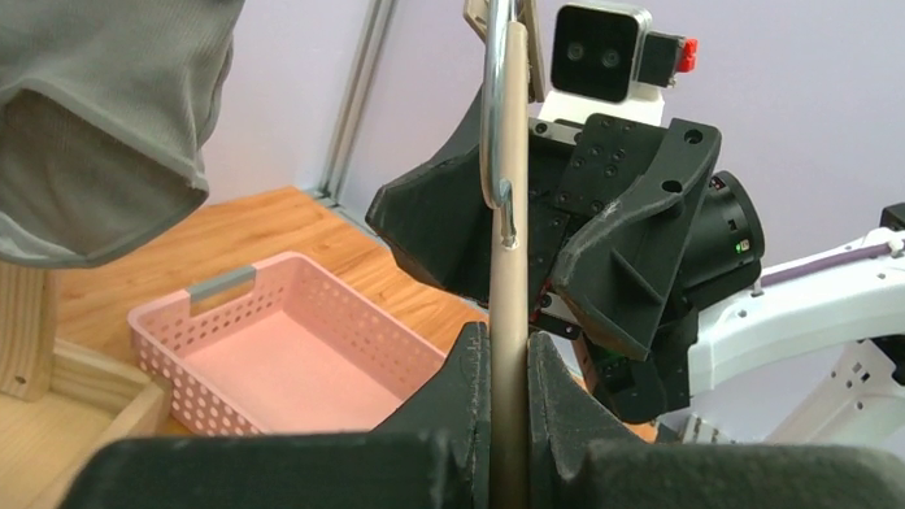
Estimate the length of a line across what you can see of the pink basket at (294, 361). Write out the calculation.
Real span ≈ 26.5 cm
Edges: (135, 349), (420, 338)
Span in the image = √((420 - 135)² + (349 - 338)²) = 285 px
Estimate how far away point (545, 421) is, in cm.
8.7
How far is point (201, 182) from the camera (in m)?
0.275
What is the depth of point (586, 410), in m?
0.091
